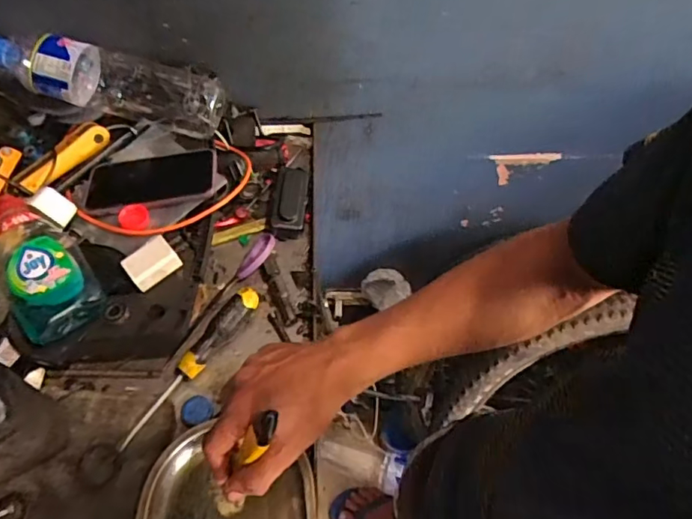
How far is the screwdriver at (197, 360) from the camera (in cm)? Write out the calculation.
Edge pixels: (258, 292), (117, 448)
Actual size across the view ≈ 22.6 cm
Size in pixels = √((258 − 117)² + (448 − 292)²) = 210 px
Focal length ≈ 510 px
Distance from the camera = focal length × actual size / size in pixels = 510 × 22.6 / 210 = 54.9 cm
